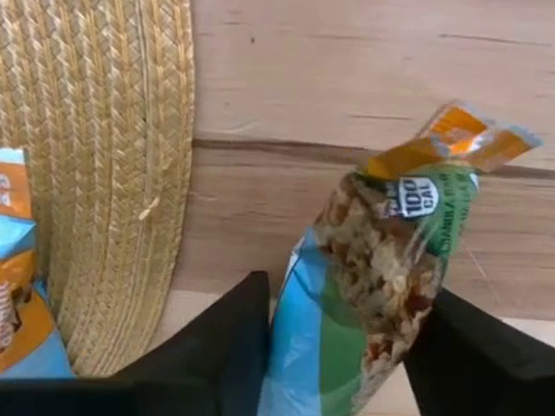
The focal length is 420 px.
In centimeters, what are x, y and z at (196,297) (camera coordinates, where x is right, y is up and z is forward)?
(-2.0, -2.2, 10.4)

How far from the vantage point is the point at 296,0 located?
0.072m

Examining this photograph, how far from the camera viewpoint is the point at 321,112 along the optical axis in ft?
0.268

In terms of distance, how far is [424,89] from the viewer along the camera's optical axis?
0.260ft

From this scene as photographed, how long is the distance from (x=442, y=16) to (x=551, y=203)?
4.9 cm

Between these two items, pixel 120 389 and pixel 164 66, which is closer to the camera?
pixel 120 389

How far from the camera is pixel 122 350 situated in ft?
0.366

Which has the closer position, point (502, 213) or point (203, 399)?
point (203, 399)

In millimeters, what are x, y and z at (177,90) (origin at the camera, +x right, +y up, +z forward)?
(-19, 22, 79)

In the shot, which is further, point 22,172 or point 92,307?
point 92,307

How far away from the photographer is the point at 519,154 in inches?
3.34

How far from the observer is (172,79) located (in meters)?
0.078

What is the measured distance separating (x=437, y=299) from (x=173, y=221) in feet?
0.190

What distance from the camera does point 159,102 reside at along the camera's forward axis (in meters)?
0.080

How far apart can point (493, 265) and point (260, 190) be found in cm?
5.9

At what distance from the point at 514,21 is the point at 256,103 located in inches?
1.90

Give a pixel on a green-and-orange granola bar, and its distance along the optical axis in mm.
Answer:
(378, 293), 73 mm

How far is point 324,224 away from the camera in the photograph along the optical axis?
0.258 ft
